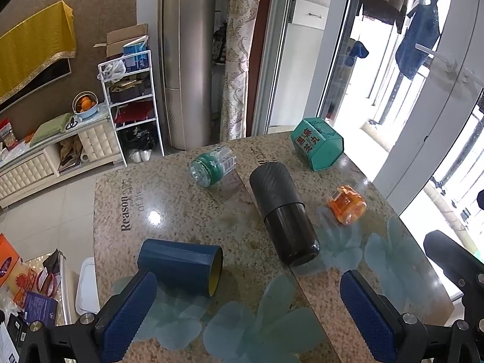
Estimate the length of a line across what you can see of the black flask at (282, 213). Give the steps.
Actual size ≈ 7.2 cm
Edges: (264, 222), (304, 204)
Apparent size = √((304 - 264)² + (222 - 204)²) = 44 px
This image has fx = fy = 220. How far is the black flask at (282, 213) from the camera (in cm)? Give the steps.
Depth = focal length × actual size / apparent size = 220 × 7.2 / 44 = 36.0 cm
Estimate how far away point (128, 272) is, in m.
0.315
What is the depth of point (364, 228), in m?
0.423
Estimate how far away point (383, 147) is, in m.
2.143
